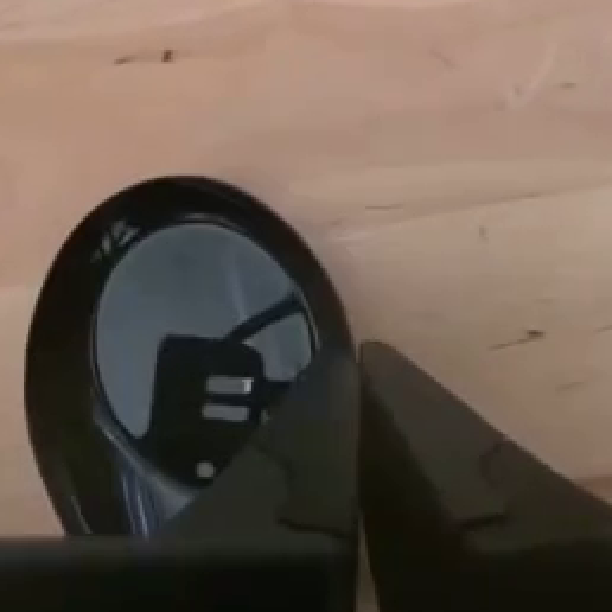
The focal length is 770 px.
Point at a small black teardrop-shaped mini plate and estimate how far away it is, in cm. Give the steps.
Position in the image: (176, 357)
Edge pixels: (35, 452), (284, 225)
Apparent size = √((284 − 35)² + (452 − 225)²) = 337 px
Actual size ≈ 5.5 cm
Depth = focal length × actual size ÷ apparent size = 770 × 5.5 ÷ 337 = 12.6 cm
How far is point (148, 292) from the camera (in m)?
0.124
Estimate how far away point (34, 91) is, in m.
0.134
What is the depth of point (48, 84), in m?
0.134
